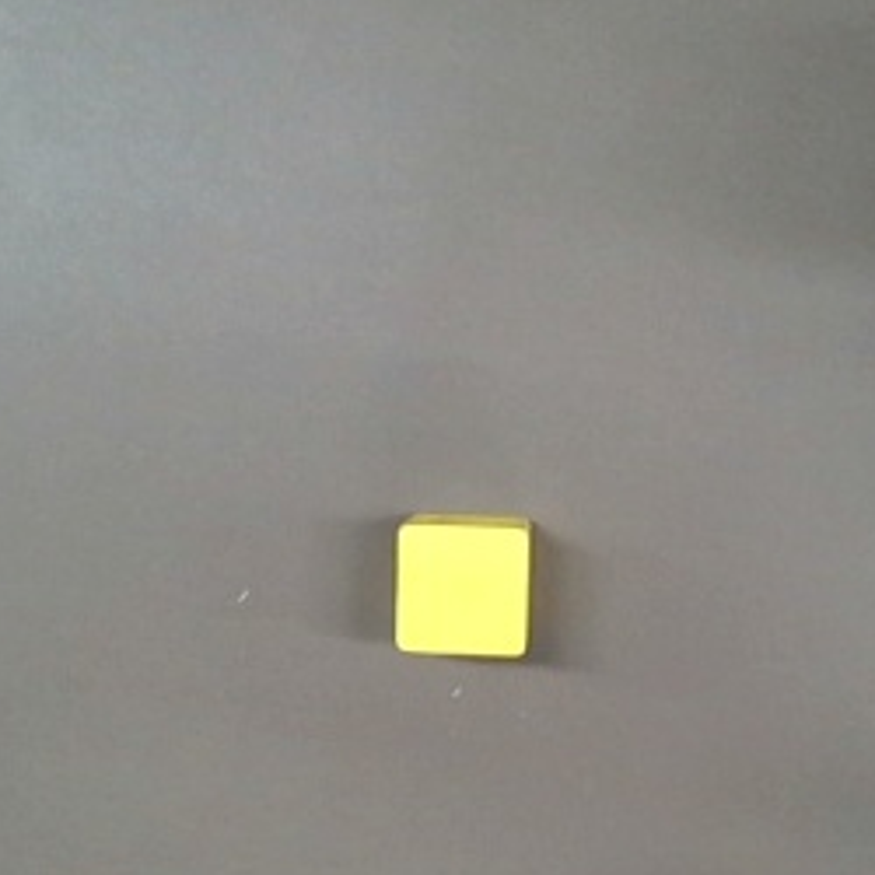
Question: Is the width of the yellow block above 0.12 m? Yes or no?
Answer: no

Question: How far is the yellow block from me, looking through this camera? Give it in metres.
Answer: 0.519 m

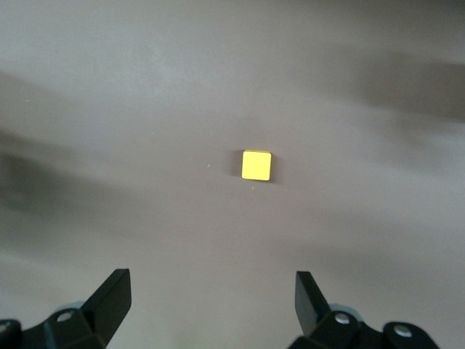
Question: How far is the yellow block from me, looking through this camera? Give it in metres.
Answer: 0.507 m

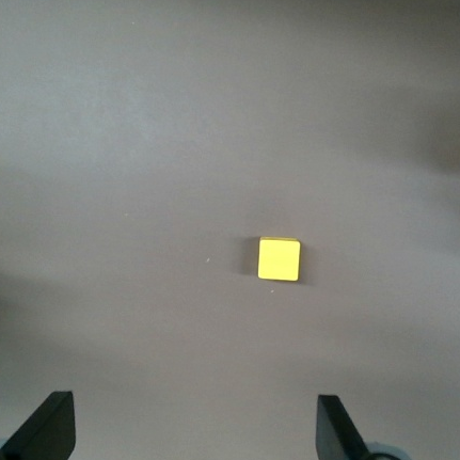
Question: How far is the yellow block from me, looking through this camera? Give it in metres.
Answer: 0.517 m

